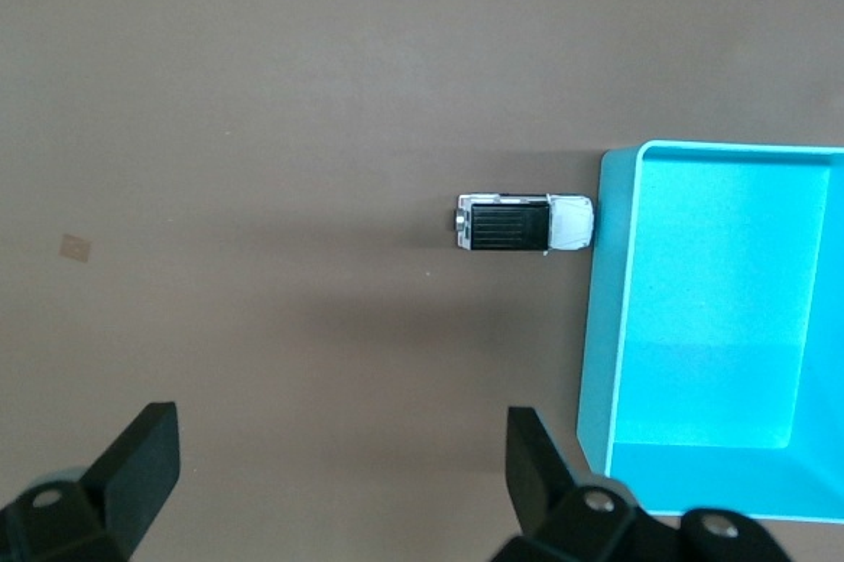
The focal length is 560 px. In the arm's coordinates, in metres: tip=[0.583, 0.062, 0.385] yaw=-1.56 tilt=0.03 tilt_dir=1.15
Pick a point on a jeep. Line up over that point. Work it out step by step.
Jeep: at (522, 223)
Where the gripper would land: (380, 237)
Error right in the picture ≈ 0.128 m
Error up in the picture ≈ 0.020 m
Picture right, in the arm's axes = (cos(yaw), sin(yaw)) = (cos(-1.56), sin(-1.56)) = (0.011, -1.000)
Picture up, in the arm's axes = (-sin(yaw), cos(yaw)) = (1.000, 0.011)
Move = error right × picture right + error up × picture up = 0.128 × (0.011, -1.000) + 0.020 × (1.000, 0.011) = (0.021, -0.128) m
New position = tip + move = (0.583, 0.062) + (0.021, -0.128) = (0.604, -0.066) m
Length of the move = √(0.021² + (-0.128)²) = 0.130 m
Already lined up (within 0.02 m)? 0.130 ≥ 0.02, so no
